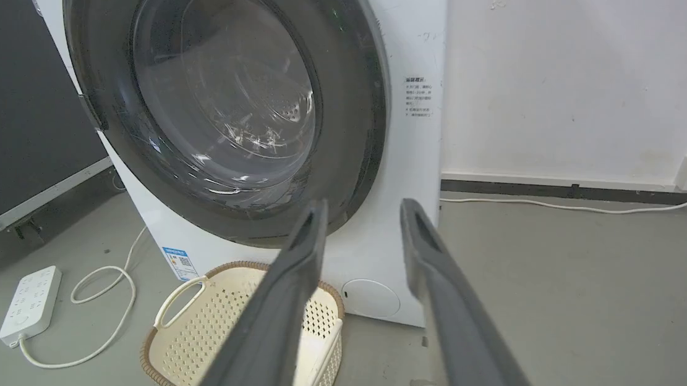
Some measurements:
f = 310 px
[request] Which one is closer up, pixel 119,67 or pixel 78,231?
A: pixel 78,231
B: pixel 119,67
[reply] B
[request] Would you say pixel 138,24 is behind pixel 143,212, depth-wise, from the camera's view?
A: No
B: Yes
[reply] A
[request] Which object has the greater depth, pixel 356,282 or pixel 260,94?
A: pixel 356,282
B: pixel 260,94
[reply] A
